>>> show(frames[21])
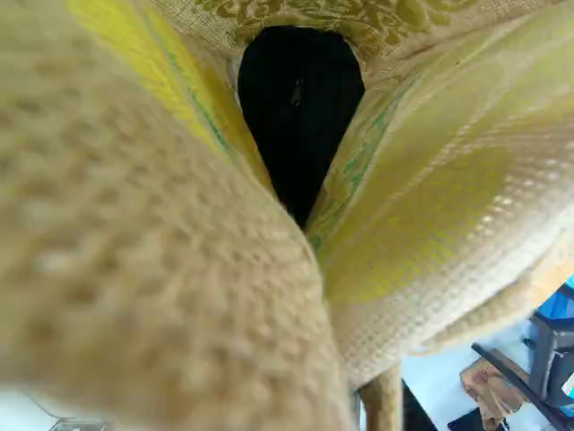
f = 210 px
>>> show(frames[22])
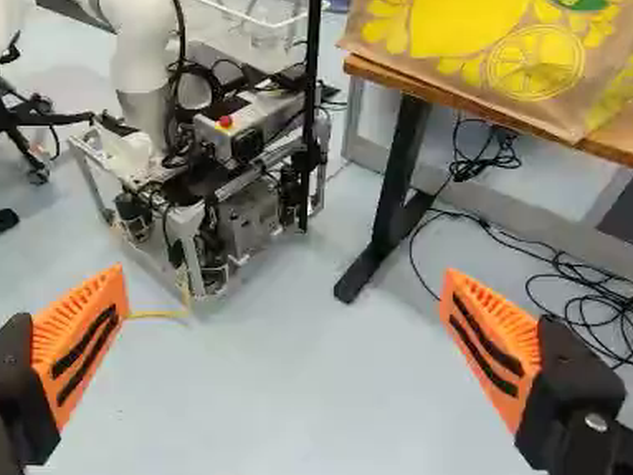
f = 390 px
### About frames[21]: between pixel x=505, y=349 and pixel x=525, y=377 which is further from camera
Pixel x=505, y=349

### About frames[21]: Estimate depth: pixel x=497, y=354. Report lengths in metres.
1.26 meters

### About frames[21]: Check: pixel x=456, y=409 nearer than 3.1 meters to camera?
Yes

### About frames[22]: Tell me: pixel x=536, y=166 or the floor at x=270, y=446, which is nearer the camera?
The floor at x=270, y=446

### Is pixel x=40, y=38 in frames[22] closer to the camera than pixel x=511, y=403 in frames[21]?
No

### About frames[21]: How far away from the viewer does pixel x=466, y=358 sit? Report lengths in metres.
1.31 meters

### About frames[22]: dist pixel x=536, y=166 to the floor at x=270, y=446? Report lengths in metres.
1.11 meters

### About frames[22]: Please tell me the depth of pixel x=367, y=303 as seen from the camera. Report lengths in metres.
1.19 meters

